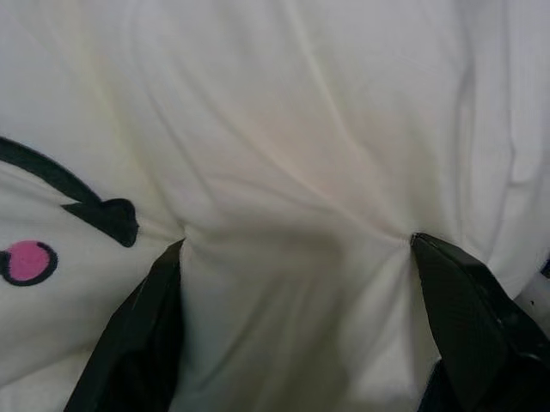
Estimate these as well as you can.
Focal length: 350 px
The cream fabric at column 292, row 172 sits 8.9cm from the camera.
The photo places the point at column 18, row 317 at a depth of 8.2cm.
The straight-line distance between the point at column 149, row 150 and the cream fabric at column 292, row 172 is 3.6cm.
The point at column 266, row 134 is at a depth of 8.6cm.
Measured from the camera, the point at column 149, row 150 is 8.7cm away.
The point at column 371, row 348 is at a depth of 10.4cm.
In this image, the depth of the point at column 135, row 306 is roughly 7.5cm.
